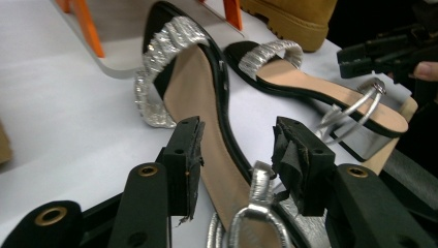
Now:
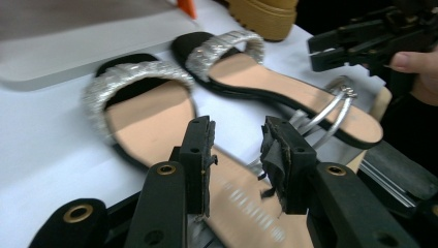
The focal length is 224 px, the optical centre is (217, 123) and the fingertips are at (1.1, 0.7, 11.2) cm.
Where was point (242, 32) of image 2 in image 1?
[285, 41]
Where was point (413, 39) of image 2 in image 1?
[435, 52]
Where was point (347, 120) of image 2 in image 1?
[376, 113]
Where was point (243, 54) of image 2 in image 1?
[283, 60]
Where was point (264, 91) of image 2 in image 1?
[304, 89]
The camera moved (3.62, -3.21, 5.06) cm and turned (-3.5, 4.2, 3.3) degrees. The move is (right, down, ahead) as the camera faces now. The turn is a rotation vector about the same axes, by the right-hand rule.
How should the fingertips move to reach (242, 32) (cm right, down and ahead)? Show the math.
In image 1: (285, 41)
Lens distortion: small
With the camera's turn undone = (285, 41) rotated by (3.5, -4.2, -3.3) degrees = (264, 23)
Disparity in x = 264 - 242 = 22 px
Pixels from centre = 264 - 217 = 47 px
Depth = (focal length × move right - pixels from centre × move ahead) / disparity = (224 × 3.62 - 47 × 5.06) / 22 = (810.88 - 237.82) / 22 = 573.06 / 22 = 26.0 cm
Right of the camera = (x - centre x) × depth / focal length = (242 - 217) × 26.0 / 224 = 2.9 cm
Down from the camera = (y - centre y) × depth / focal length = (32 - 123) × 26.0 / 224 = -10.6 cm
From the fingertips = (right, down, depth) - fingertips = (2.9, -10.6, 26.0) - (1.1, 0.7, 11.2) = (1.8, -11.3, 14.8) cm
Would closing now pinch that exact spot? no
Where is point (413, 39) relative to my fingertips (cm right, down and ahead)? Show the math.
In image 1: (435, 52)
Lens distortion: small, but there's too little parallax to triangulate reliably
Estimated depth ≈ 23.7 cm
Right of the camera ≈ 20.9 cm
Down from the camera ≈ -9.0 cm
From the fingertips = (right, down, depth) - fingertips = (20.9, -9.0, 23.7) - (1.1, 0.7, 11.2) = (19.8, -9.7, 12.5) cm
Would closing now pinch that exact spot? no
